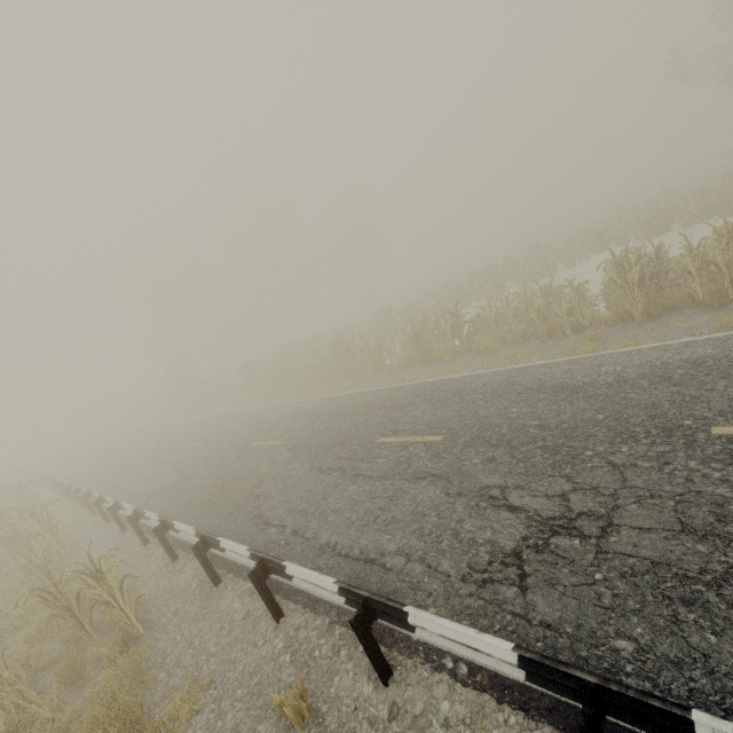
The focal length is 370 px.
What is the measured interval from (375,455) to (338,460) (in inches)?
40.2

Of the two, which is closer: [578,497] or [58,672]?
[578,497]

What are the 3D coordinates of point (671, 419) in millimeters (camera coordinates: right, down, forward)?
(4402, 768, 5285)

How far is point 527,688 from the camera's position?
10.4ft

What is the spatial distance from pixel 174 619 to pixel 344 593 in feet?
13.3

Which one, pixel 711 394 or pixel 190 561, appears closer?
pixel 711 394

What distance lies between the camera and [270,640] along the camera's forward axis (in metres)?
4.92

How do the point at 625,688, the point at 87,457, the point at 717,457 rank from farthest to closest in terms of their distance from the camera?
the point at 87,457 → the point at 717,457 → the point at 625,688

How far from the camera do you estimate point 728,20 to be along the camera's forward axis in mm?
22812

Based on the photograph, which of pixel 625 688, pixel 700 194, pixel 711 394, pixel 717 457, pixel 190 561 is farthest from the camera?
pixel 700 194

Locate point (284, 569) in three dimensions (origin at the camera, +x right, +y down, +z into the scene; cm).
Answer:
(-108, 268, 482)

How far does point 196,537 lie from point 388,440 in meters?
4.34

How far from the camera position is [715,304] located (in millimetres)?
8492

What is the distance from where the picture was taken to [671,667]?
2869mm

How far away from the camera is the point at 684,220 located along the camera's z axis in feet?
59.3

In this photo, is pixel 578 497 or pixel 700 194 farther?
pixel 700 194

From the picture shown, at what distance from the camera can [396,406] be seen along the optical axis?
1044 cm

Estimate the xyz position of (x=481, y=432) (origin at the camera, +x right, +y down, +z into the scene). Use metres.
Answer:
(2.24, 1.28, 7.12)
